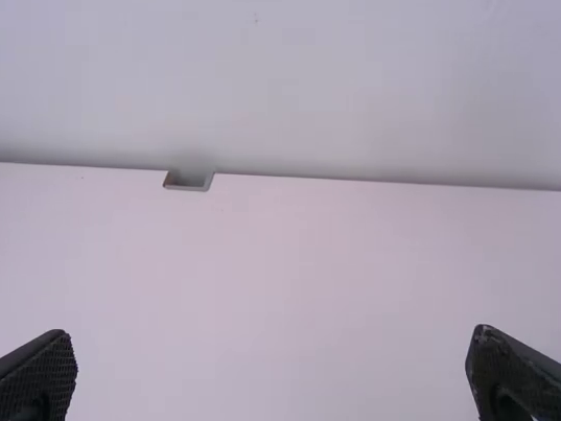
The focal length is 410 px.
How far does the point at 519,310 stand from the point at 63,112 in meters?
0.573

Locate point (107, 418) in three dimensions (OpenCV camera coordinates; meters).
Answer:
(-0.156, 0.187, 0.365)

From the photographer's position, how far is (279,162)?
0.534 m

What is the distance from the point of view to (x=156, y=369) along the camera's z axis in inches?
15.28

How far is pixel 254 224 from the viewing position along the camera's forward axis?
1.581 feet

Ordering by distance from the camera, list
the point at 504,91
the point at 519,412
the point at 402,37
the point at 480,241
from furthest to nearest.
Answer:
the point at 480,241 > the point at 504,91 > the point at 402,37 > the point at 519,412

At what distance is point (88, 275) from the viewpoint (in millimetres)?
459

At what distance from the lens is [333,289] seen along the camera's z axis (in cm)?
42.1

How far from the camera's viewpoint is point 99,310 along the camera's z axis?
0.431 metres

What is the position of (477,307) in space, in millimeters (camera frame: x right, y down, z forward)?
(187, 92, 396)

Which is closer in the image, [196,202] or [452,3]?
[452,3]

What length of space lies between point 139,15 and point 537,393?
444mm

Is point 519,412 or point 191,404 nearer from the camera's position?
point 519,412

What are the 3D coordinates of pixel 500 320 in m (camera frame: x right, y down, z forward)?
(0.204, 0.101, 0.386)

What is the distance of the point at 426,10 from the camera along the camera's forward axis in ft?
1.182

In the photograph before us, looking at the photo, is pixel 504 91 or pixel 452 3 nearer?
pixel 452 3

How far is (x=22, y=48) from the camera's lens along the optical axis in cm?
45.7

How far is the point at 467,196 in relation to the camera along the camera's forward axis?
47.7cm

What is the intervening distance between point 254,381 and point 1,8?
1.530ft

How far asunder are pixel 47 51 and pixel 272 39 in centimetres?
26.6

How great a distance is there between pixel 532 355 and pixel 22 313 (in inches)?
19.47

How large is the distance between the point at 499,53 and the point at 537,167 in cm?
16.4

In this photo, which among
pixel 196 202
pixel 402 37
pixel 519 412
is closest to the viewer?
pixel 519 412
